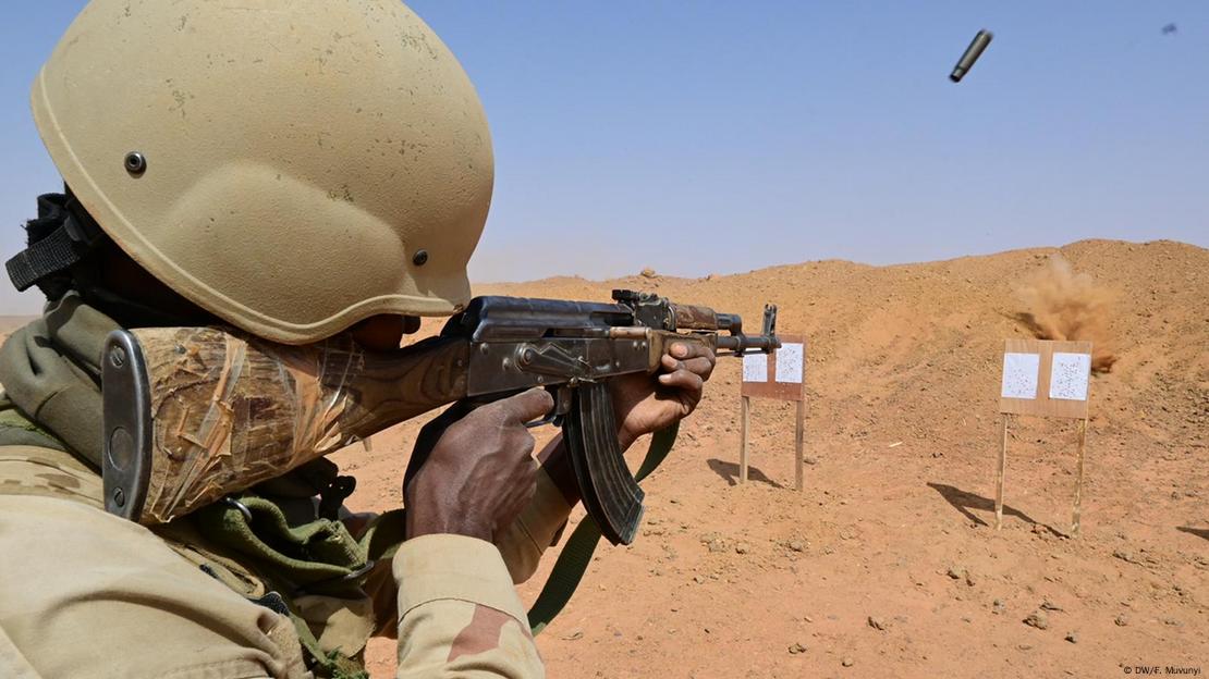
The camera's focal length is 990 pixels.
What does the ak-47 rifle near x=358, y=392 measure across in mm? No need to be exact. ~69 millimeters
distance from camera to the ak-47 rifle near x=358, y=392 in mm? No need to be exact. ~956 millimeters
